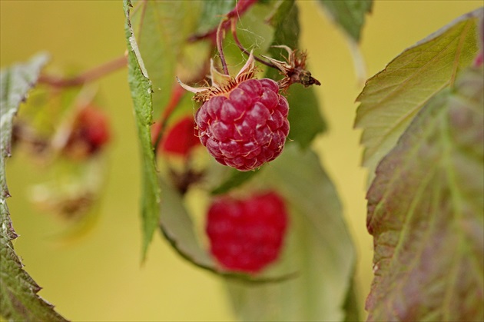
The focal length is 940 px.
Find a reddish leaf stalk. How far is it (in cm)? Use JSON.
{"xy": [85, 74], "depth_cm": 24.5}
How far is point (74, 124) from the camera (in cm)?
27.5
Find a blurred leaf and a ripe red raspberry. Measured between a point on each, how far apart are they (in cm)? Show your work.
Blurred leaf: at (190, 241), depth ≈ 21.2 cm
Ripe red raspberry: at (241, 118), depth ≈ 15.6 cm
Offset in the image plane ≈ 2.8 cm
Depth offset = 21.2 - 15.6 = 5.6 cm
Total distance = √(offset in the image plane² + depth offset²) = √(2.8² + 5.6²) = 6.3 cm
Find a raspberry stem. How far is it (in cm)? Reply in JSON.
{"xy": [221, 46], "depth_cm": 16.2}
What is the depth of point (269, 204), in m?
0.26
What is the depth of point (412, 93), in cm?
15.6
